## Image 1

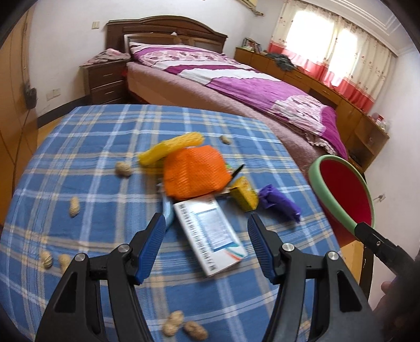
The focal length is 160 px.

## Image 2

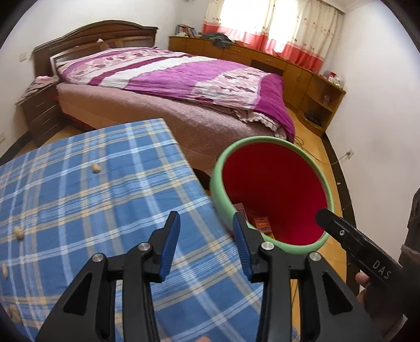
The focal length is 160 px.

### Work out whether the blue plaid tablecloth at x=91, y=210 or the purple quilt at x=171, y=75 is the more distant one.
purple quilt

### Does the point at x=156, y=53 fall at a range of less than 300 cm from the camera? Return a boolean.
True

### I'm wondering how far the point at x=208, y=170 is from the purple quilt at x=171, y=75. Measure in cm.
57.4

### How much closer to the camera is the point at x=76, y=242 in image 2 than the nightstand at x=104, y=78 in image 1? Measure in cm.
96.3

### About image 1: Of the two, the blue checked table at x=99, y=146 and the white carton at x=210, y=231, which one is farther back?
blue checked table

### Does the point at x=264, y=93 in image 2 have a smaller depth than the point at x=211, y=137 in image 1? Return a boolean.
False

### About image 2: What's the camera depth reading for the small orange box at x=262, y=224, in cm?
41.9

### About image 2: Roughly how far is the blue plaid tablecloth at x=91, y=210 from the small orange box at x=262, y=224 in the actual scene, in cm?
40.4

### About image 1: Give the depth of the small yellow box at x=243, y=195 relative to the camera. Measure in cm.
20.0

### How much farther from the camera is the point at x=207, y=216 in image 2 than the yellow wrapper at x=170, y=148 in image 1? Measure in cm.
3.5

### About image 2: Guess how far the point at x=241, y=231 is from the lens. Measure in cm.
9.4

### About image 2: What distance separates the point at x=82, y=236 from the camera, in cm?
15.4

